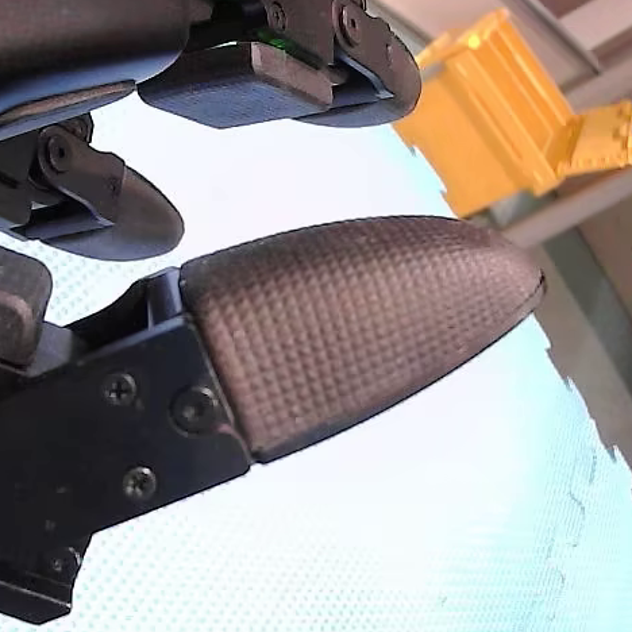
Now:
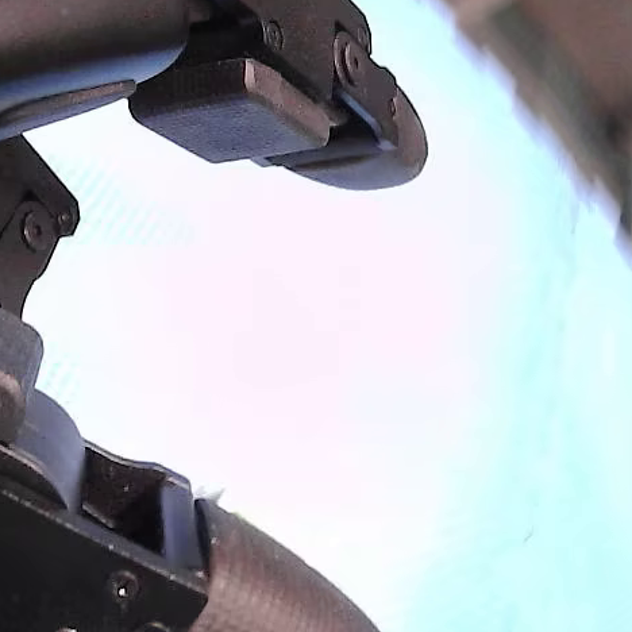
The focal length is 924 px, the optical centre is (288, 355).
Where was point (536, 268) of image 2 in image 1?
[536, 524]
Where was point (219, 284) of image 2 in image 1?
[192, 510]
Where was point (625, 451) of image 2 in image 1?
out of view
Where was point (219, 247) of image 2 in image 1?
hidden
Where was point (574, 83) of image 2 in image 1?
[623, 319]
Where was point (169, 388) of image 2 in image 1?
[119, 607]
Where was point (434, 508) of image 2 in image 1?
out of view
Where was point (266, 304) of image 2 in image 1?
[239, 537]
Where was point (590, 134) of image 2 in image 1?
[631, 373]
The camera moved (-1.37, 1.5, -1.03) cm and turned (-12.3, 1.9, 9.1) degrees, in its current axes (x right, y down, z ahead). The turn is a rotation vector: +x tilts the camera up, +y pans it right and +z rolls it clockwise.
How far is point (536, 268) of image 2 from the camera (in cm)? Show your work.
Match in image 1: (536, 524)
Lens distortion: too large to triangulate
Estimated depth: about 44.2 cm
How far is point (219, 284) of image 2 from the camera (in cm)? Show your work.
Match in image 1: (192, 510)
Lens distortion: small
With the camera's turn undone = (192, 510) rotated by (12.3, -1.9, -9.1) degrees = (172, 327)
Disparity in x = 172 - 219 = -47 px
Pixels from centre = 172 - 288 = -116 px
Depth = (focal length * move right - pixels from centre * move ahead) / disparity = (924 * (-1.37) - (-116) * (-1.03)) / (-47) = (-1265.88 - 119.48) / (-47) = -1385.36 / (-47) = 29.5 cm
